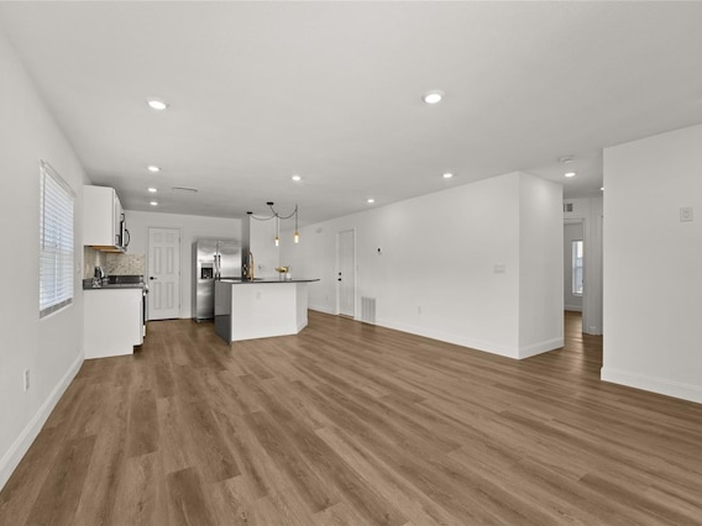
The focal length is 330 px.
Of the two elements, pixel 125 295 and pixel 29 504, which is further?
pixel 125 295

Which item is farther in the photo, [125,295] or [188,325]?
[188,325]

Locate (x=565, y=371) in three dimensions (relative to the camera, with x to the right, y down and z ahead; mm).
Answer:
(2692, 1357, 4202)

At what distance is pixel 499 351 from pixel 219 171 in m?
4.79

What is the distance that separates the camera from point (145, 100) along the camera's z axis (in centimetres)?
269

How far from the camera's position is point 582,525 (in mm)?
1666

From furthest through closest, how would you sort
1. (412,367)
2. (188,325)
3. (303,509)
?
(188,325) > (412,367) > (303,509)

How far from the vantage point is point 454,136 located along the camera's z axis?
11.3 ft

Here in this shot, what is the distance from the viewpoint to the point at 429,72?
2.31 metres

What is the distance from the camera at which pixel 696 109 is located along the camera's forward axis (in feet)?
9.49

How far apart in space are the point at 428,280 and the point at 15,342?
5342mm

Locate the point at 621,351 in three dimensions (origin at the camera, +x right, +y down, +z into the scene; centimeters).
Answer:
(299, 98, 371)

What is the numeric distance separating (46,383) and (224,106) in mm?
2796

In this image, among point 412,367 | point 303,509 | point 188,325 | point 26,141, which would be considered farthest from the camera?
point 188,325

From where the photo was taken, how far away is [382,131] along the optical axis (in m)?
3.32

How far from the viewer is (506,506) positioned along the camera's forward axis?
5.90 feet

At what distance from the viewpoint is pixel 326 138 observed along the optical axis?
352cm

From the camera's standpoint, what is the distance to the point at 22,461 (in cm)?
221

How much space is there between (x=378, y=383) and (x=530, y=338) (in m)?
2.63

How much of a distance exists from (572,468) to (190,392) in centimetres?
333

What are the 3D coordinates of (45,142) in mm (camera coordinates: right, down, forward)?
(-2528, -996, 2770)

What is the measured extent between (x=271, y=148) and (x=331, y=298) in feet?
19.6
